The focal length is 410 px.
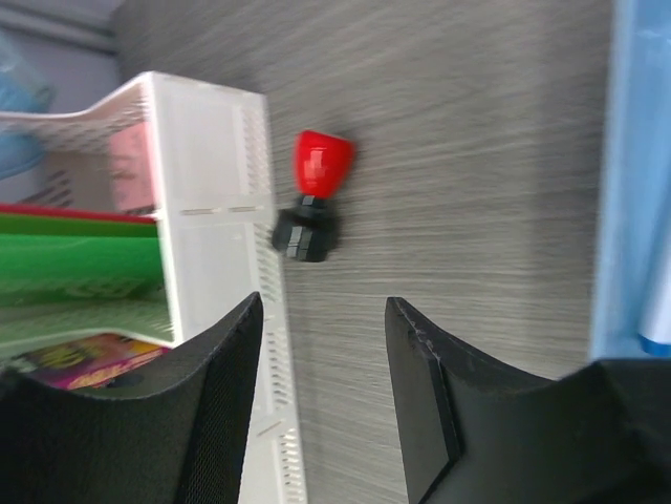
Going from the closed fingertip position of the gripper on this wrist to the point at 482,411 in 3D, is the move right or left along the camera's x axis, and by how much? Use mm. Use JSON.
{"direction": "right", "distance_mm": 24}

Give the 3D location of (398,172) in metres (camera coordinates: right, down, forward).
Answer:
(0.036, -0.047, 0.239)

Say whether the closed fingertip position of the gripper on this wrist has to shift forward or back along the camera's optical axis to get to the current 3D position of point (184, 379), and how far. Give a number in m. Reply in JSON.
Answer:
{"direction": "back", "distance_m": 0.073}

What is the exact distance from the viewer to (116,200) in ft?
1.069

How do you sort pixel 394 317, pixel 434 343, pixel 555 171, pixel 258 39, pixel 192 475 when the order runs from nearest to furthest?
pixel 192 475 → pixel 434 343 → pixel 394 317 → pixel 555 171 → pixel 258 39

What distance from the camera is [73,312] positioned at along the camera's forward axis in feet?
1.211

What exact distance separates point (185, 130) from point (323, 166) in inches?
3.55

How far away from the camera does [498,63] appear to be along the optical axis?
19.7cm

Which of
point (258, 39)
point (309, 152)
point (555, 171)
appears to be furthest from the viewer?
point (258, 39)

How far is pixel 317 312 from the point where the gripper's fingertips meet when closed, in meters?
0.148

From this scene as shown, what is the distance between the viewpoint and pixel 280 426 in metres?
0.309

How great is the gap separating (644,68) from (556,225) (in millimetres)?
69

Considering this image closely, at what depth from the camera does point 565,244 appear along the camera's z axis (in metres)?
0.188

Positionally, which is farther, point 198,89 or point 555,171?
point 198,89

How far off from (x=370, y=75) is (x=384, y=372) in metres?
0.183

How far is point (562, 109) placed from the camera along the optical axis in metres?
0.182

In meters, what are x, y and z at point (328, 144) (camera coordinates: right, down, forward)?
(-0.004, -0.062, 0.234)

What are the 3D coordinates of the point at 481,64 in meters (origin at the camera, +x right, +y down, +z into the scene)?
(0.072, -0.094, 0.202)

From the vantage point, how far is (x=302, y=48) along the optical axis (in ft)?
0.896

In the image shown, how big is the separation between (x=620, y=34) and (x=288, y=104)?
0.632ft

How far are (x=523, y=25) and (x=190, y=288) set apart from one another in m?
0.227

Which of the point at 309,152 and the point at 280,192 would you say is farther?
the point at 280,192

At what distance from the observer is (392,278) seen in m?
0.251

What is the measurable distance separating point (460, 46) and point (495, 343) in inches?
6.04

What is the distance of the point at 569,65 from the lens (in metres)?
0.178

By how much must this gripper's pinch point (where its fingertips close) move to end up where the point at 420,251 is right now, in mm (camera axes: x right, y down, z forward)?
(52, -20, 87)

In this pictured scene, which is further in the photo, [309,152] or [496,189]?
[309,152]
